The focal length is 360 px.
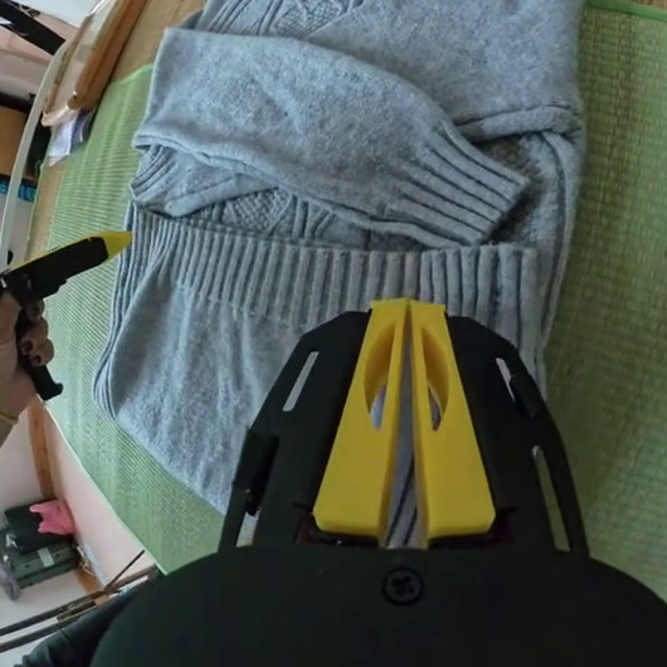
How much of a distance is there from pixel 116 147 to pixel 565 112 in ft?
1.799

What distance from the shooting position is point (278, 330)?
0.239 metres

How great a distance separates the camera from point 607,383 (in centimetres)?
13.9

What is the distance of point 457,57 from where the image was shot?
15.6 centimetres

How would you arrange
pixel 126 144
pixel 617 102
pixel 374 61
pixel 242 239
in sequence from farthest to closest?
pixel 126 144 → pixel 242 239 → pixel 374 61 → pixel 617 102

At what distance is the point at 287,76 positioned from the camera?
217mm

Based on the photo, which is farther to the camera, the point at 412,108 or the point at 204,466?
the point at 204,466

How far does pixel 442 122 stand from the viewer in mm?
155

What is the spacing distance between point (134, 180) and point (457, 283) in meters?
0.355

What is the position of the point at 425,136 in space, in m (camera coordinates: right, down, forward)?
(0.046, -0.104, 0.164)

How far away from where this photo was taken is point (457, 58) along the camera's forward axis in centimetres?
15.6

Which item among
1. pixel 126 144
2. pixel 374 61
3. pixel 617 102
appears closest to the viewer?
pixel 617 102

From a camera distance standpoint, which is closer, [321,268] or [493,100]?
[493,100]

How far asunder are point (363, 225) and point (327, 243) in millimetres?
31

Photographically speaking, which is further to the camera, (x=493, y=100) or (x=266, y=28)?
(x=266, y=28)

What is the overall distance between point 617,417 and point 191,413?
0.305 metres

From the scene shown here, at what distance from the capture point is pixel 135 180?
0.333m

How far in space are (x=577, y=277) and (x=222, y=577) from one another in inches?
7.13

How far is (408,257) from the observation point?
18.0cm

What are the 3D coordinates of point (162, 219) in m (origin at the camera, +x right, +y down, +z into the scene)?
(-0.166, -0.104, 0.312)

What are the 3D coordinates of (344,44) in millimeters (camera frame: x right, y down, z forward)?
(-2, -196, 194)

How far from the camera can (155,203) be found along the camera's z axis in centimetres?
31.7

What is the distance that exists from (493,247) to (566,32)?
0.421 ft
